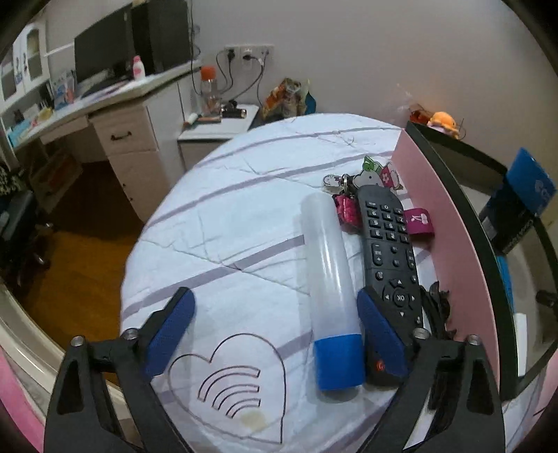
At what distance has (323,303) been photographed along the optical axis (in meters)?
0.11

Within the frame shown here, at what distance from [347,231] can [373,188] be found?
4.7 centimetres

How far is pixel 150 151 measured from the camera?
2.282ft

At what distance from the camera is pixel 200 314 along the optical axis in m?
0.12

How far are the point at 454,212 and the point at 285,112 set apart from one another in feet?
3.30

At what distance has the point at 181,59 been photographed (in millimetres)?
697

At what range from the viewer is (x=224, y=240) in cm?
14.9

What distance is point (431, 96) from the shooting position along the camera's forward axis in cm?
76.9

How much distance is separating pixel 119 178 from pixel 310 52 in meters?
1.09

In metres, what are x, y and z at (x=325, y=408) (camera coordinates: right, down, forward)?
(0.028, 0.097, 0.083)

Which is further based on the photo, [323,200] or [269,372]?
[323,200]

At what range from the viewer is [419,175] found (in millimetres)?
180

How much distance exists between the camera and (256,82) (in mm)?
927

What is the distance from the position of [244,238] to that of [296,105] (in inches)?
37.73

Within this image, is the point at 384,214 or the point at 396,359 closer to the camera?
the point at 396,359

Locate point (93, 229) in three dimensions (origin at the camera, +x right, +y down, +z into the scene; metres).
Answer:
(-1.174, 0.001, 1.041)

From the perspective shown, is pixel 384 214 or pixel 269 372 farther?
pixel 384 214

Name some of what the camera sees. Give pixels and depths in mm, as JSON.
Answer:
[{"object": "desk", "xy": [115, 136], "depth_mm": 620}, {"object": "magenta tag", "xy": [420, 223], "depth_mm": 153}, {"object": "blue cap", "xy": [336, 362], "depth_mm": 87}, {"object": "white translucent tube", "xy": [327, 271], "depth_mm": 120}, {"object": "black clip", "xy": [436, 306], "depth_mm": 113}, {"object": "black remote", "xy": [390, 258], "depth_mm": 132}]
